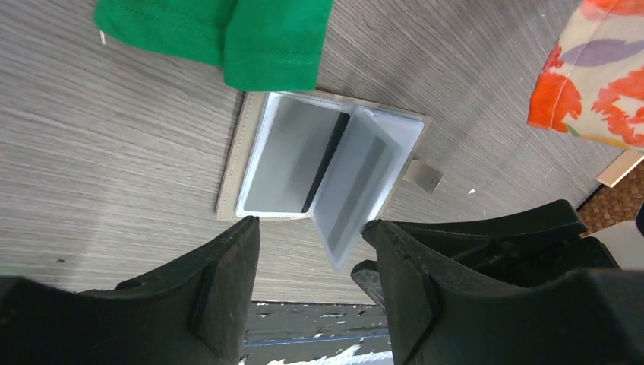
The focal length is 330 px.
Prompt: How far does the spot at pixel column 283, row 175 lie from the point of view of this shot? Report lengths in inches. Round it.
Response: 9

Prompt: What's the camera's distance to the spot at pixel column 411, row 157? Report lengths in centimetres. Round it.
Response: 30

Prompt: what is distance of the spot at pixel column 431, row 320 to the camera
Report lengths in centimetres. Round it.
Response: 7

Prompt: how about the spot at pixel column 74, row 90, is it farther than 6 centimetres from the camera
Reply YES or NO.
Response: YES.

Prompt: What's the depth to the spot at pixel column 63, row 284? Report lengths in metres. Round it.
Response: 0.21

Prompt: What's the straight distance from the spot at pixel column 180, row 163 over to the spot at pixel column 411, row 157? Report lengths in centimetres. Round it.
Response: 19

